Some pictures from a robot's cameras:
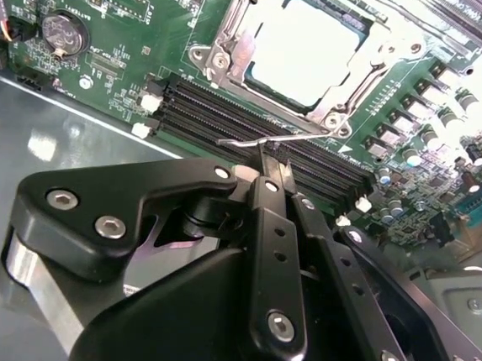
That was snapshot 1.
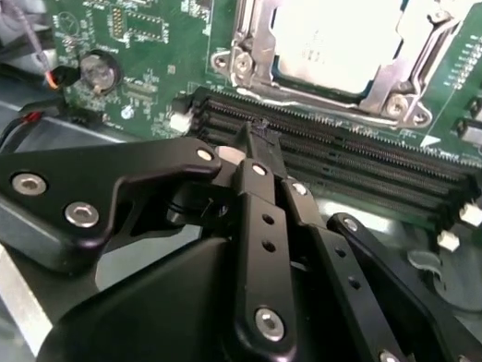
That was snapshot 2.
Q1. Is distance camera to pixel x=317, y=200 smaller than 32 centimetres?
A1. yes

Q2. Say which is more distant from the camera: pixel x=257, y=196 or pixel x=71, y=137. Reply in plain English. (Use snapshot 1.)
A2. That's pixel x=71, y=137.

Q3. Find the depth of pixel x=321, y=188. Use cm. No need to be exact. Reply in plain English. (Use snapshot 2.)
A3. About 20 centimetres from the camera.

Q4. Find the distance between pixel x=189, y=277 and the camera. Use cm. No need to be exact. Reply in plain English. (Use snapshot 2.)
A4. I'd estimate 7 centimetres.

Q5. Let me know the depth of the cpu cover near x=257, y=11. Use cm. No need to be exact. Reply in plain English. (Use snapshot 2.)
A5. Estimated at 15 centimetres.

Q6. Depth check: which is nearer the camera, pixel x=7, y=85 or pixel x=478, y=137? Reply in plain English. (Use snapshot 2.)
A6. Pixel x=478, y=137 is the nearer one.

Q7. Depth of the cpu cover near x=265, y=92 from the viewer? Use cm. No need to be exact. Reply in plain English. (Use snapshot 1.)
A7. I'd estimate 18 centimetres.

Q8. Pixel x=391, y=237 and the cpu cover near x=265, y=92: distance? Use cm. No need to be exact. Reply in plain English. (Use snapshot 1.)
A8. Estimated: 16 centimetres.

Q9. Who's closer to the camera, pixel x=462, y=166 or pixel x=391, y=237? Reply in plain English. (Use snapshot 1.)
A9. It's pixel x=462, y=166.

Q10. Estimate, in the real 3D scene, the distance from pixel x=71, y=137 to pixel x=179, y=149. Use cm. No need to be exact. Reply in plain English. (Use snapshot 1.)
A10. Around 6 centimetres.

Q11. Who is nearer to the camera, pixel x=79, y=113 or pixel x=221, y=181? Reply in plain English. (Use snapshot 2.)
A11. It looks like pixel x=221, y=181 is nearer.

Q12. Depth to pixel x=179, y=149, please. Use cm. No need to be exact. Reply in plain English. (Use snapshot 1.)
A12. The depth is 22 centimetres.

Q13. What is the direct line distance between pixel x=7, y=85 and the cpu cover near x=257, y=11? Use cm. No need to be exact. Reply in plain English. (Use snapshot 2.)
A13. approx 19 centimetres

